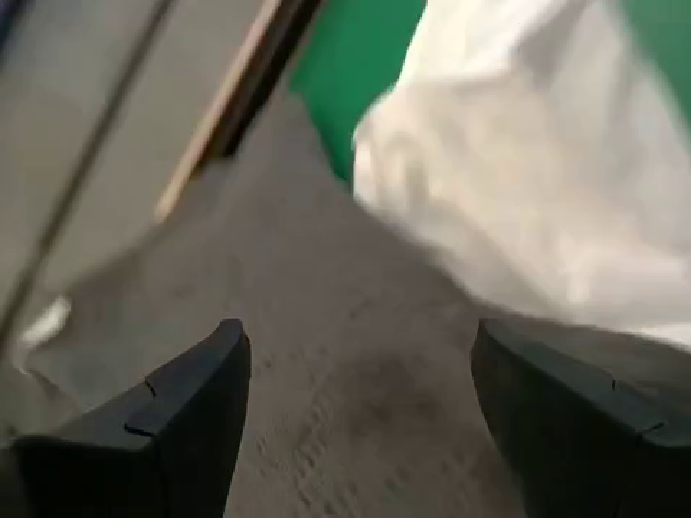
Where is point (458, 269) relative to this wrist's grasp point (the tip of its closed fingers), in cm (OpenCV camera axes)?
(5.2, -1.5, 12.2)

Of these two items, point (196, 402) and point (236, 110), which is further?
point (236, 110)

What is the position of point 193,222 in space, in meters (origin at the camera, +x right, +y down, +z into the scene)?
(-0.105, -0.025, 0.315)

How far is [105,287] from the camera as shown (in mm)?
318

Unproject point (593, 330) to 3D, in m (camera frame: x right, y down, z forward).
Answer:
(0.102, 0.029, 0.197)

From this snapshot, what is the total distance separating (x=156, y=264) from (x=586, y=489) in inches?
11.69

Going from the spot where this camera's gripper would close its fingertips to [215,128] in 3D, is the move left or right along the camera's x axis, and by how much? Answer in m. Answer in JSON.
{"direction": "left", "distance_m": 0.115}

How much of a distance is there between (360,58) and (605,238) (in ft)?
0.72

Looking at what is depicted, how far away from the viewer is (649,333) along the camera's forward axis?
7.57 inches

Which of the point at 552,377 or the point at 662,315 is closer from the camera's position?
the point at 552,377

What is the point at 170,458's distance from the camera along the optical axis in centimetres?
6.0

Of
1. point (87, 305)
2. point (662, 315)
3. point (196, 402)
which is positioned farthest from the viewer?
point (87, 305)

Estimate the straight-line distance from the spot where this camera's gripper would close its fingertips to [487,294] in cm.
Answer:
12.7

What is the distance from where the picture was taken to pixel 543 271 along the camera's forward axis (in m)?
0.21

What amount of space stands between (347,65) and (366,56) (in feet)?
0.05

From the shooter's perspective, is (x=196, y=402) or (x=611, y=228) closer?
(x=196, y=402)

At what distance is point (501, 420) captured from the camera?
93mm

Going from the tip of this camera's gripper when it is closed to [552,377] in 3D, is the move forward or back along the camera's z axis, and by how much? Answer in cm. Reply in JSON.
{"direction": "back", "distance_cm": 3.3}

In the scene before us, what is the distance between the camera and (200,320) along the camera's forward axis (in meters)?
0.28

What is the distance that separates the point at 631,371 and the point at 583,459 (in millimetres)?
137

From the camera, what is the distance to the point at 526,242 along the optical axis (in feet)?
0.70

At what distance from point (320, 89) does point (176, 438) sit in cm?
32.2

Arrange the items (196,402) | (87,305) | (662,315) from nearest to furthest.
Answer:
(196,402)
(662,315)
(87,305)

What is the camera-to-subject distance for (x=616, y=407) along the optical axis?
6.7cm

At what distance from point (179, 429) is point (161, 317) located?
9.88 inches

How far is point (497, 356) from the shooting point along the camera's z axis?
0.305 ft

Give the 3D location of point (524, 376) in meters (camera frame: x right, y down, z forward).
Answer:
(0.032, 0.021, 0.084)
